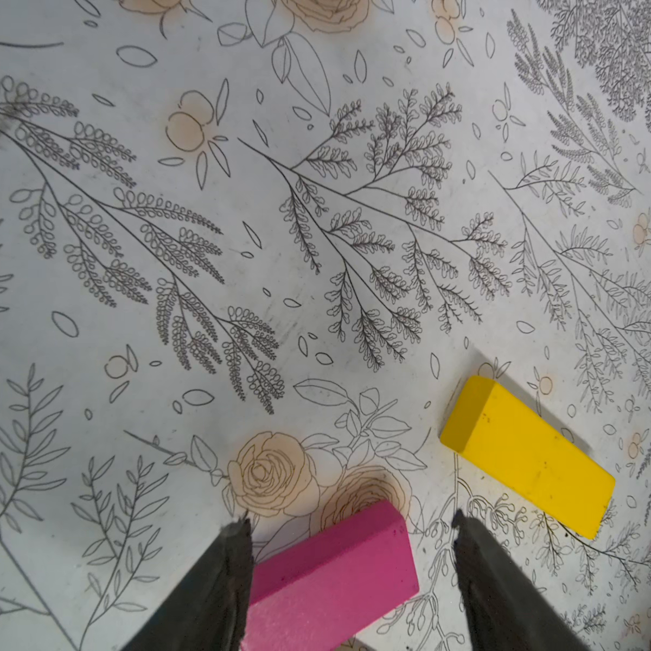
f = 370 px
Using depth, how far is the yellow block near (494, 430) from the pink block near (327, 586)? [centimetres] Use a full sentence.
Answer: The Euclidean distance from the yellow block near (494, 430) to the pink block near (327, 586) measures 7.8 centimetres.
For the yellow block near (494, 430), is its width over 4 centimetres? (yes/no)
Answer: No
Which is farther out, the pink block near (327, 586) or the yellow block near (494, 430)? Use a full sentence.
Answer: Depth comparison of the pink block near (327, 586) and the yellow block near (494, 430): the farther is the yellow block.
